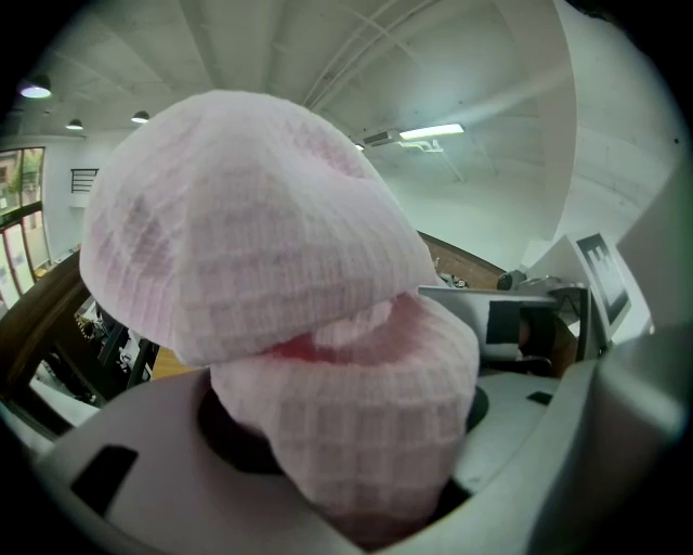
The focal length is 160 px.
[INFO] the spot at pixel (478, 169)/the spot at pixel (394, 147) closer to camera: the spot at pixel (478, 169)
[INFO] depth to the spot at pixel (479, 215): 8 ft
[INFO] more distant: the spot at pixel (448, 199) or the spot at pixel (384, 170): the spot at pixel (384, 170)
